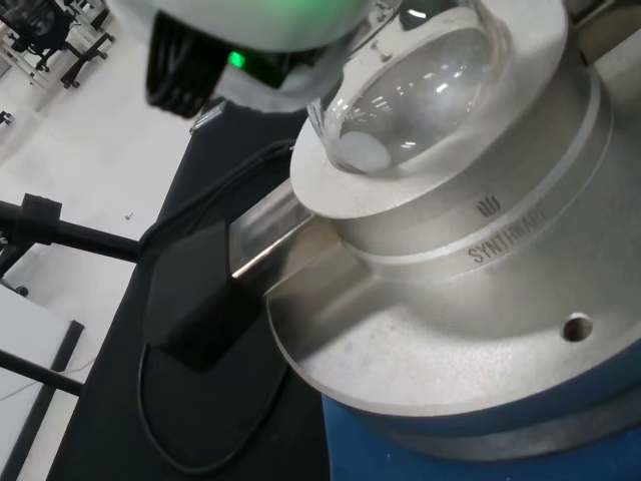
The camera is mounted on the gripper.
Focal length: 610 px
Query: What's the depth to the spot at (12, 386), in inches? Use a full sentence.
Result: The depth at the spot at (12, 386) is 77.9 inches.
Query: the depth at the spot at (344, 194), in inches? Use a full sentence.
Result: The image puts the spot at (344, 194) at a depth of 5.6 inches.
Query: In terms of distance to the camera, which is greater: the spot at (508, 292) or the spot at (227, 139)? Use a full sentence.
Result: Between the spot at (508, 292) and the spot at (227, 139), the object deeper in the scene is the spot at (227, 139).
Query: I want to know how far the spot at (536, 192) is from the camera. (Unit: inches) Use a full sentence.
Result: From the lens, the spot at (536, 192) is about 5.1 inches away.
